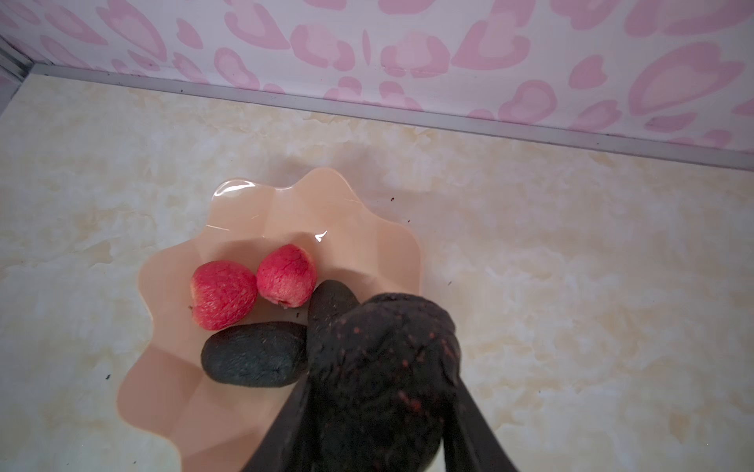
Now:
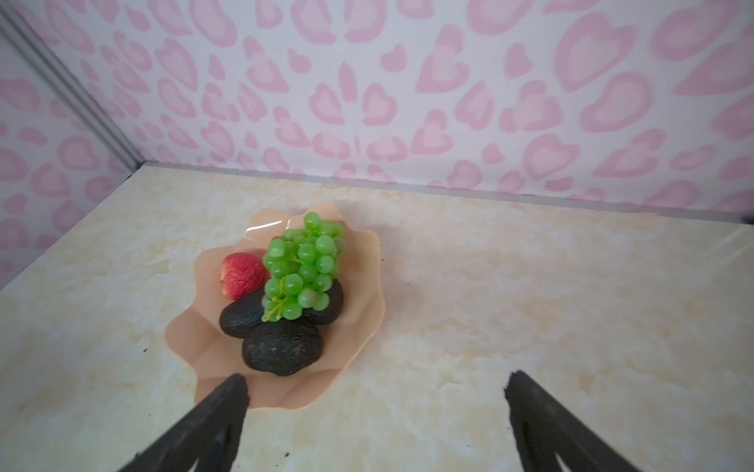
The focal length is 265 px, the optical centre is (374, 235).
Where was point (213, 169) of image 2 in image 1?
[142, 81]
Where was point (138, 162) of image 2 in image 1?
[22, 64]
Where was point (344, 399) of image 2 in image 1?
hidden
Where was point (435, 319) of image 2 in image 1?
[487, 336]
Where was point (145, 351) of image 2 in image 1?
[108, 378]
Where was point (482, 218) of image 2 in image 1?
[552, 178]
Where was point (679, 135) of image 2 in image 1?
out of view
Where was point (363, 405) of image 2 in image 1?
hidden
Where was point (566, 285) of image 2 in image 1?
[663, 287]
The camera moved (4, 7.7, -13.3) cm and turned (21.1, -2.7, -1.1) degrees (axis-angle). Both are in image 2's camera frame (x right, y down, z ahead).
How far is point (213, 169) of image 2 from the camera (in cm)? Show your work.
Match in image 1: (142, 81)
Lens distortion: small, but non-square pixels can throw off triangulation
Estimated depth ≈ 60.0 cm
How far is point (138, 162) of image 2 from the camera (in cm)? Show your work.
Match in image 1: (22, 64)
Lens distortion: small, but non-square pixels can throw off triangulation
Estimated depth ≈ 65.9 cm
